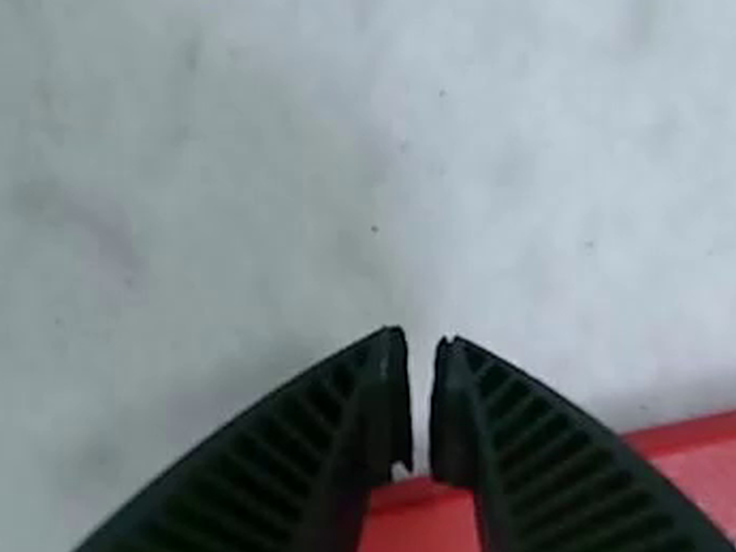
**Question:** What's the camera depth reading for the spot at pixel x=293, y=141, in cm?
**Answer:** 12.7 cm.

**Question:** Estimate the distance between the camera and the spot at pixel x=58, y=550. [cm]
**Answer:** 13.5 cm.

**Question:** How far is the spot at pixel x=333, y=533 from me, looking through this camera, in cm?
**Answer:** 10.6 cm.

